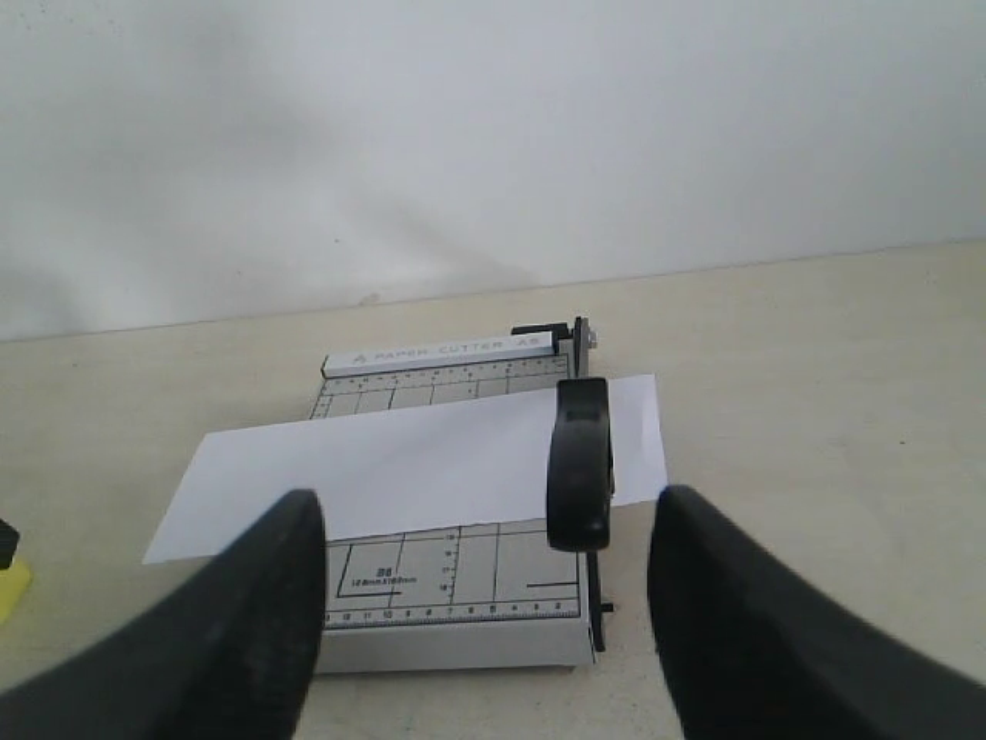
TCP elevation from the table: 24 cm
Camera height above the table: 33 cm
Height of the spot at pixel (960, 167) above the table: 6 cm
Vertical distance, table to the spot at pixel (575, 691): 0 cm
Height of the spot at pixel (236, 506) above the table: 4 cm
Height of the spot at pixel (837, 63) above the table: 15 cm
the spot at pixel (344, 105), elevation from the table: 18 cm
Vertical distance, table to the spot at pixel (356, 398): 3 cm
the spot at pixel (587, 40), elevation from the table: 20 cm
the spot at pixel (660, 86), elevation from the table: 16 cm
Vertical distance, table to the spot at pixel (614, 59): 18 cm
